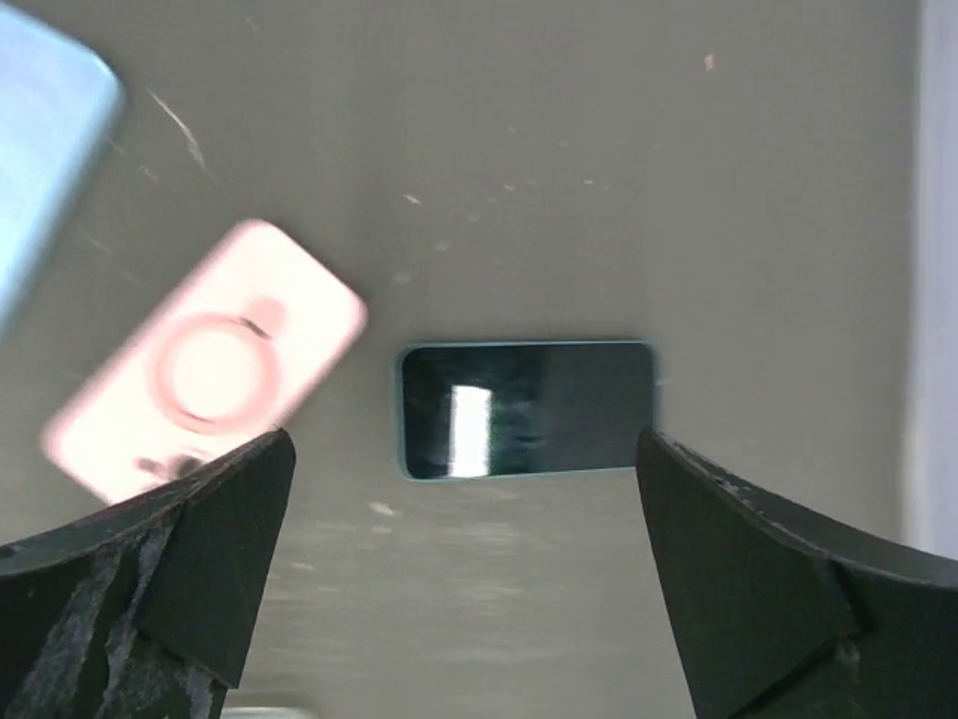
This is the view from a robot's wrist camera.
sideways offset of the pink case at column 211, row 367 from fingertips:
0.13 m to the left.
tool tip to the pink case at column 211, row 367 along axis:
0.10 m.
